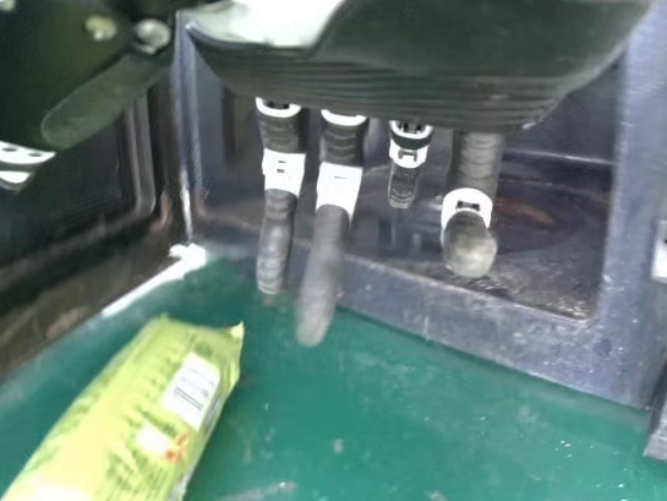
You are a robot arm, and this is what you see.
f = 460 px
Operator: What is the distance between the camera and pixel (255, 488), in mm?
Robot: about 191 millimeters
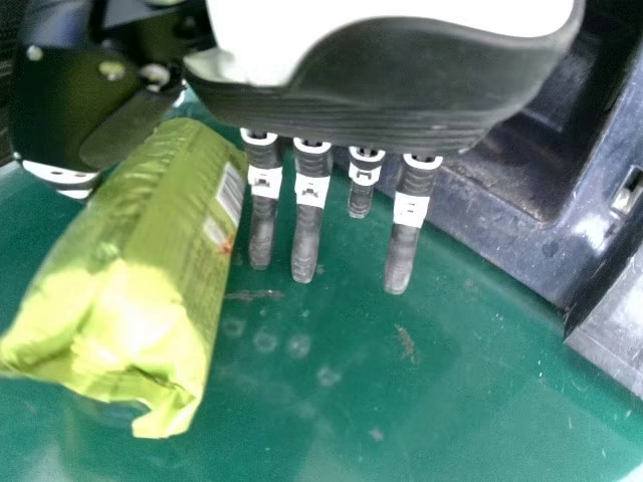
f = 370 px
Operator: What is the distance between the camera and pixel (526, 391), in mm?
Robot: about 161 millimeters
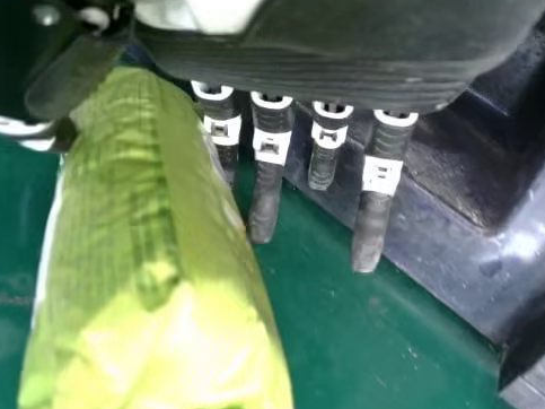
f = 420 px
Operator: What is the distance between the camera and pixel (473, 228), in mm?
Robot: about 167 millimeters
